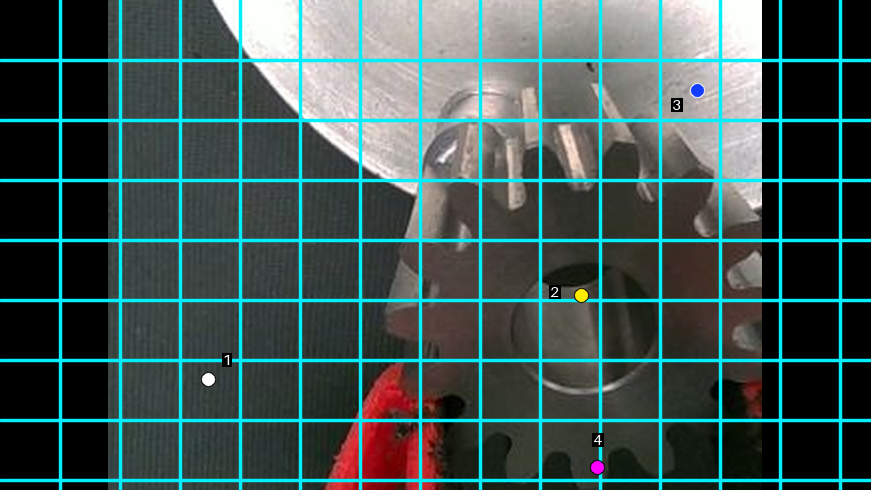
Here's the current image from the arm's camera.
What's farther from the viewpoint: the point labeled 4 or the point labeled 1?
point labeled 1
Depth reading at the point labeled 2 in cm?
10.0
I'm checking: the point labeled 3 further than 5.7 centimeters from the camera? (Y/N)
Y
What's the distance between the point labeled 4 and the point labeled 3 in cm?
6.3
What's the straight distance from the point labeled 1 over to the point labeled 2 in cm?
8.2
